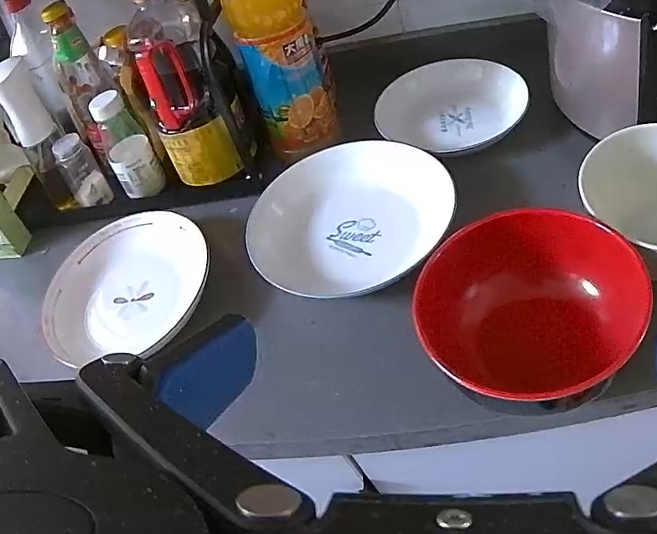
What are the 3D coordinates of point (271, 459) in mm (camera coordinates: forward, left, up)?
(522, 53, -166)

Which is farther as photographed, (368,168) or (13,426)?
(368,168)

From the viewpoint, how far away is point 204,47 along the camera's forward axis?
56.0 centimetres

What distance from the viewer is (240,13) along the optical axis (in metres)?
0.56

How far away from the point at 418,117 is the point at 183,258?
304 mm

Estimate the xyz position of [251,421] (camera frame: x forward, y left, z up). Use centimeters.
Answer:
(50.2, 6.6, -12.7)

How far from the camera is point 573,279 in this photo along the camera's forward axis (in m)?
0.46

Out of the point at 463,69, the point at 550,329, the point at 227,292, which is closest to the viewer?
the point at 550,329

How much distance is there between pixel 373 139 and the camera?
0.69 meters

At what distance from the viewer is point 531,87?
672 millimetres

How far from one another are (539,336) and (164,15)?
0.46 metres

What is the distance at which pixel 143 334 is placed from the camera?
1.917 feet

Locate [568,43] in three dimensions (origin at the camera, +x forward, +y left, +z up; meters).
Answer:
(0.516, -0.218, 0.205)

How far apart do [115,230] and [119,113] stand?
5.06 inches

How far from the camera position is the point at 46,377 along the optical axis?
59.6 centimetres

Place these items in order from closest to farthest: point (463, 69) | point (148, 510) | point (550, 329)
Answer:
point (148, 510), point (550, 329), point (463, 69)

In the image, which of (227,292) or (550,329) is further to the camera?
(227,292)

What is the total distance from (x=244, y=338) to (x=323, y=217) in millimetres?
496

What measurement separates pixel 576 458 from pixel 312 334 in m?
0.26

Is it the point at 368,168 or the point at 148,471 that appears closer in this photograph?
the point at 148,471

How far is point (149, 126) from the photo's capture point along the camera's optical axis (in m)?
0.69

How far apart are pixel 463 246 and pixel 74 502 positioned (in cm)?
42.4

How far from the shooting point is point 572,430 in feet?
1.51
